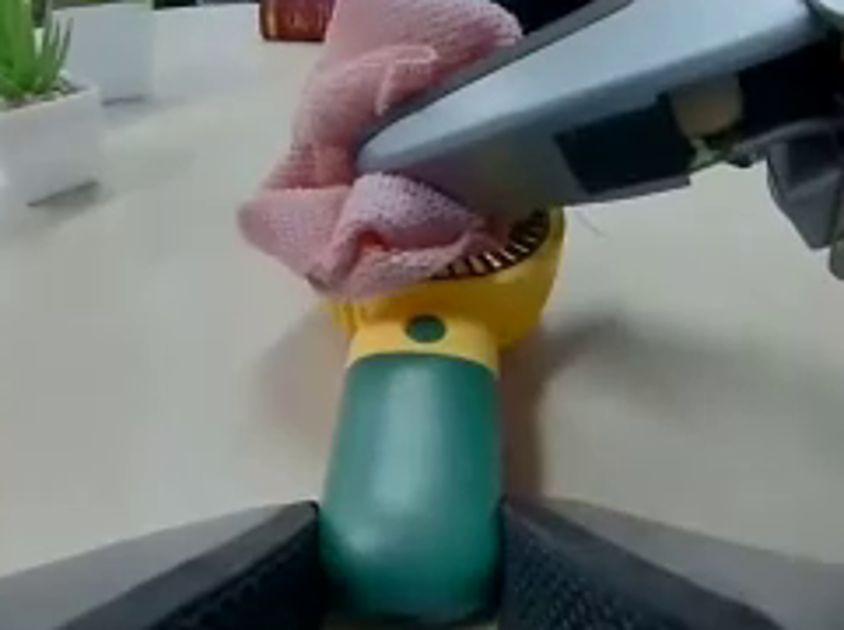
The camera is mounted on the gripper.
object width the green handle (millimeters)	34
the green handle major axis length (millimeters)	54
